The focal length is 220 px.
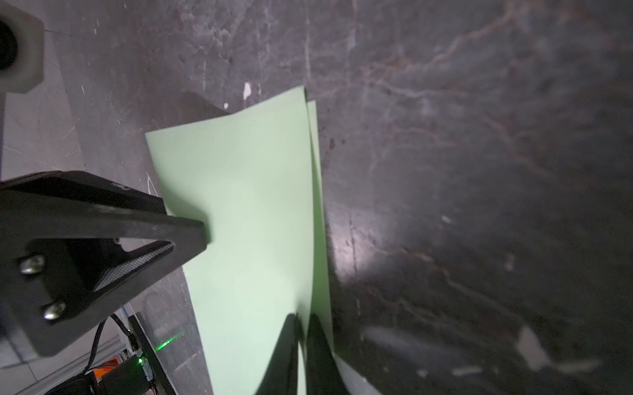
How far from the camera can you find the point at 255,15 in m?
0.078

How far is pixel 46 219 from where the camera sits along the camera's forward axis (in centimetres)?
8.3

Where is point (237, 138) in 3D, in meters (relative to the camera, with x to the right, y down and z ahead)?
(-0.028, -0.024, 0.095)

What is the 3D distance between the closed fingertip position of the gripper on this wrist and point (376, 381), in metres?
0.033

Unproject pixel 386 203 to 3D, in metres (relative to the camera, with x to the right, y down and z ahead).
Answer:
(0.024, 0.002, 0.063)

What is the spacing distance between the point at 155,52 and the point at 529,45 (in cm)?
16.8

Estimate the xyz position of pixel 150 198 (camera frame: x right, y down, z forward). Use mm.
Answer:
(-89, 0, 129)

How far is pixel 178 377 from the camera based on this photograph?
0.975ft

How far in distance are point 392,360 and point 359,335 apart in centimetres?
1.2

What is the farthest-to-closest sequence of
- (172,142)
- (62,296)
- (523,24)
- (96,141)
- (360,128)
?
1. (96,141)
2. (172,142)
3. (62,296)
4. (360,128)
5. (523,24)

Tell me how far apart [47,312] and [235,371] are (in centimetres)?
10.9

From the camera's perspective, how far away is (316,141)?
0.074m

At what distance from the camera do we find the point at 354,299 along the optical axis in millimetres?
79

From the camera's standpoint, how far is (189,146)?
0.388 feet

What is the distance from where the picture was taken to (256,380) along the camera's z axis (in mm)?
137

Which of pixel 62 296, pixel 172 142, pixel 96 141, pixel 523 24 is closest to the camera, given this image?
pixel 523 24

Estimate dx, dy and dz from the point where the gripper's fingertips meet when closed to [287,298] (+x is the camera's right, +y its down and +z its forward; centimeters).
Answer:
(-0.6, -0.9, 0.3)

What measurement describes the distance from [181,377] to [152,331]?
10.3 cm

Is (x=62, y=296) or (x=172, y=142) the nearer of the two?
(x=62, y=296)

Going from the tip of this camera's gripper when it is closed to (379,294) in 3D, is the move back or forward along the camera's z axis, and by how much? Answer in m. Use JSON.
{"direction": "back", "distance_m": 0.023}

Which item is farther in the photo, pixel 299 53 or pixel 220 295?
pixel 220 295

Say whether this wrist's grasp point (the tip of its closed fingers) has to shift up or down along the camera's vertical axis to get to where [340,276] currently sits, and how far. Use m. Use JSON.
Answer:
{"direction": "up", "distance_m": 0.023}

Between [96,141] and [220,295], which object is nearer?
[220,295]

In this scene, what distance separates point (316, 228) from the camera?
81mm

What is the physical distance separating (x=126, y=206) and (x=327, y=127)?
0.122m

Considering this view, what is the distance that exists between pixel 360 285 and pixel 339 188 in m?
0.032

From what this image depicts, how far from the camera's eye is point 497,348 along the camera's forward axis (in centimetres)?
5.4
